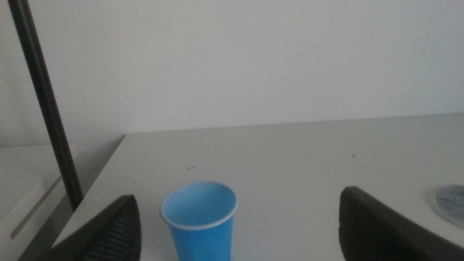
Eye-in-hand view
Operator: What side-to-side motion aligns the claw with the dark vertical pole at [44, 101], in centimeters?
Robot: left by 24.9
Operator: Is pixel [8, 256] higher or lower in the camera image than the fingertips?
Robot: lower
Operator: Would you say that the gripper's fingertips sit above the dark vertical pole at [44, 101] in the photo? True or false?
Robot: false
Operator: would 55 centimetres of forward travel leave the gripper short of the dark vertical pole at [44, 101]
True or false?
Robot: false
